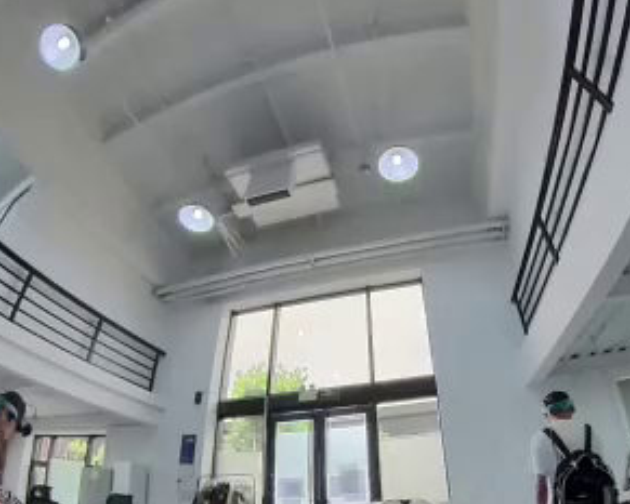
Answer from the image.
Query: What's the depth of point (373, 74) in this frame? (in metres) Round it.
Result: Around 4.59 m
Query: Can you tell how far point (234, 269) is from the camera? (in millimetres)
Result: Around 6060 mm
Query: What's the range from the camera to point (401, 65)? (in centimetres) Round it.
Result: Around 443 cm
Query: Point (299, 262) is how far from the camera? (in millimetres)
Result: Around 5683 mm
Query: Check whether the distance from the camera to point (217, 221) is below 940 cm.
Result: Yes
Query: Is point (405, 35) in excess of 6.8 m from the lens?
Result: No
